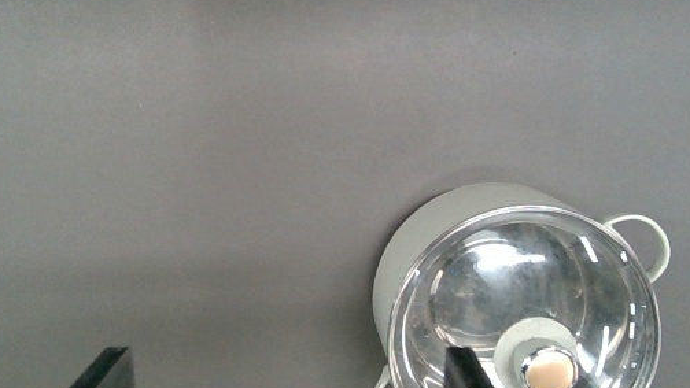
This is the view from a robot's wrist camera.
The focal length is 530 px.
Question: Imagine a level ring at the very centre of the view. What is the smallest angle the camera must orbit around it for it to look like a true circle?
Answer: 9°.

